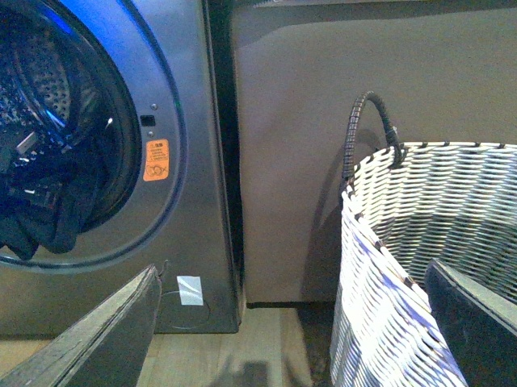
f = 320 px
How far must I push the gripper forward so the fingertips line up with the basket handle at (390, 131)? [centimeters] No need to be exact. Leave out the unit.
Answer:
32
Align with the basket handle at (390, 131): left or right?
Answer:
right
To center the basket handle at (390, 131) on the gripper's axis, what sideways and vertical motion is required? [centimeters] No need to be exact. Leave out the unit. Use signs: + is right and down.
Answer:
[16, 6]
